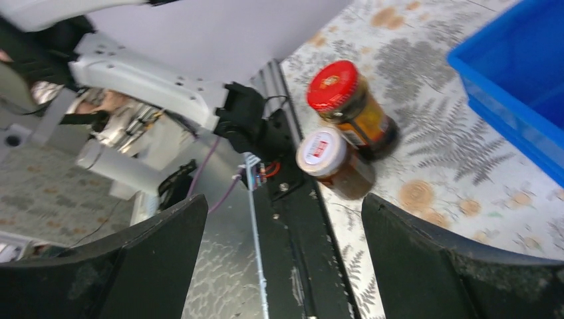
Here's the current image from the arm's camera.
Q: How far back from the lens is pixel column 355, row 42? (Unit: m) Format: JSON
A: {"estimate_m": 0.547}
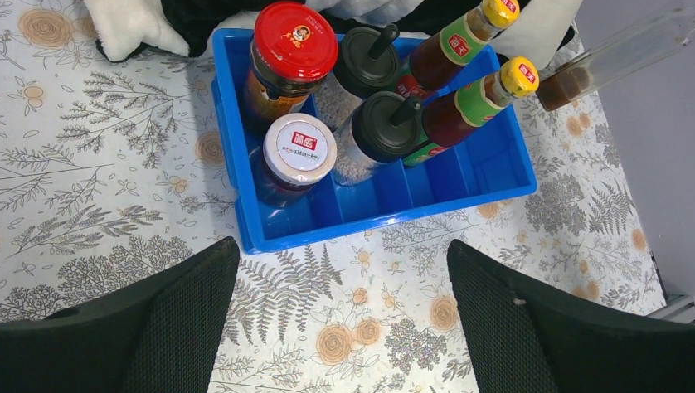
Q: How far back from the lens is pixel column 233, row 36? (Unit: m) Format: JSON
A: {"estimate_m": 0.309}
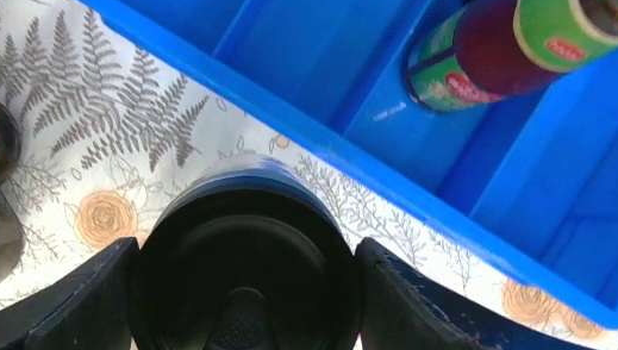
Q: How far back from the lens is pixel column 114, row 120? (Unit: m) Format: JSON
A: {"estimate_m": 0.326}
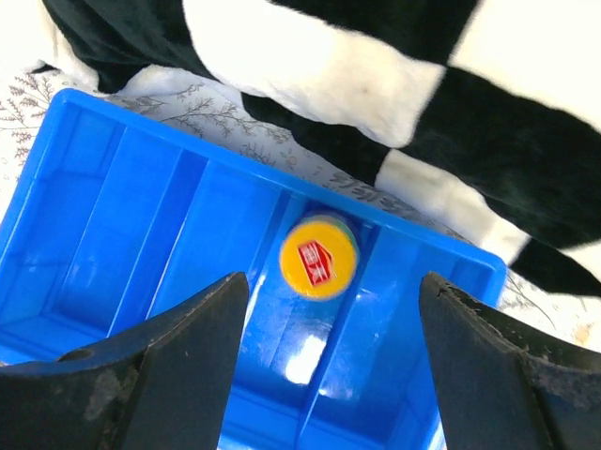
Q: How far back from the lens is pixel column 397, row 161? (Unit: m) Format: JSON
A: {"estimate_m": 0.349}
